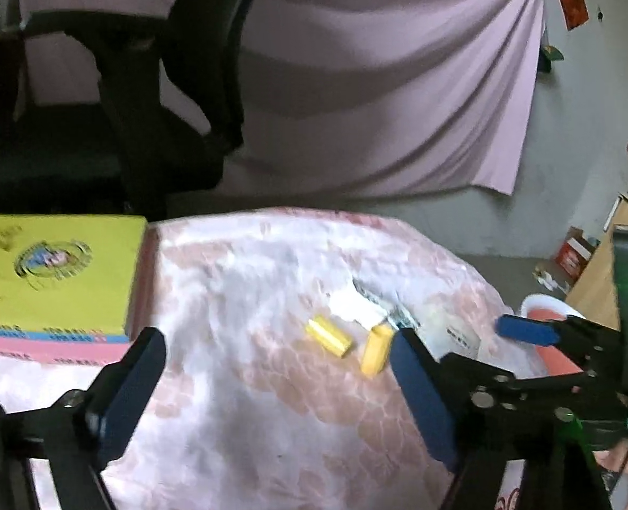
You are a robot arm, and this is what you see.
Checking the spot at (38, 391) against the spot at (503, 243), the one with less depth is the spot at (38, 391).
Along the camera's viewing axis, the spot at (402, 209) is 128.6 cm out.
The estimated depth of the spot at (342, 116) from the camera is 94.4 cm.
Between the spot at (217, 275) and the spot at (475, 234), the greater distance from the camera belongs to the spot at (475, 234).
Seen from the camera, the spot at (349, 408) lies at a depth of 16.4 cm.
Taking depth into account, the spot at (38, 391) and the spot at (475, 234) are 171.0 cm apart.
